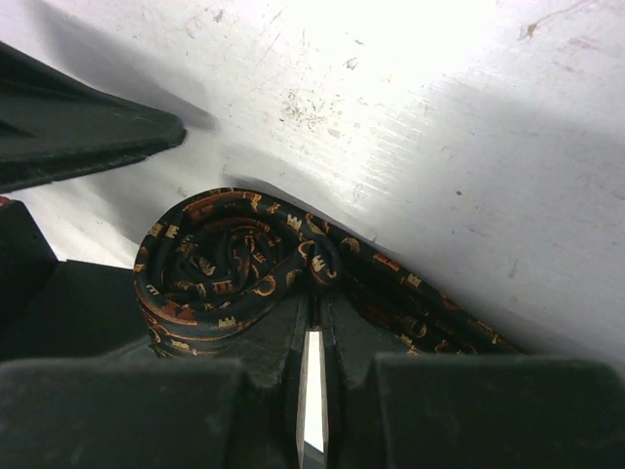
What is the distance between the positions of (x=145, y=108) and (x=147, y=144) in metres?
0.01

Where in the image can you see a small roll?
(214, 265)

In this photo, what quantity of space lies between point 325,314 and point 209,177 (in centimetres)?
6.8

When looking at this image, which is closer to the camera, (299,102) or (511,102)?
(511,102)

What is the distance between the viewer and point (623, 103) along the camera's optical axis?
0.232 feet

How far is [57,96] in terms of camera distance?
12.5cm

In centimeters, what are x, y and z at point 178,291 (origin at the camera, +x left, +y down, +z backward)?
(4.0, 1.7, -12.6)

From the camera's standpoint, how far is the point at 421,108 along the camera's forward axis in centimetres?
9.1

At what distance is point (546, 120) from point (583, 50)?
14 millimetres

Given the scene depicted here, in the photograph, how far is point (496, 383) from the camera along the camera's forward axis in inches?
1.27

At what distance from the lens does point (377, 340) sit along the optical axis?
0.09 m

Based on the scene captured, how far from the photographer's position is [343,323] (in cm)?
9.8

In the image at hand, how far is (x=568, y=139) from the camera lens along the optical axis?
3.12 inches

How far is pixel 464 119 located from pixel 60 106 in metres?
0.11

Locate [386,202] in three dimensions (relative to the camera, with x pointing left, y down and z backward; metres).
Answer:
(-0.020, -0.009, -0.114)

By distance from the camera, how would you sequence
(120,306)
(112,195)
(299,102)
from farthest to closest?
(112,195)
(120,306)
(299,102)

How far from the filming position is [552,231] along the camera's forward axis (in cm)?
9.3
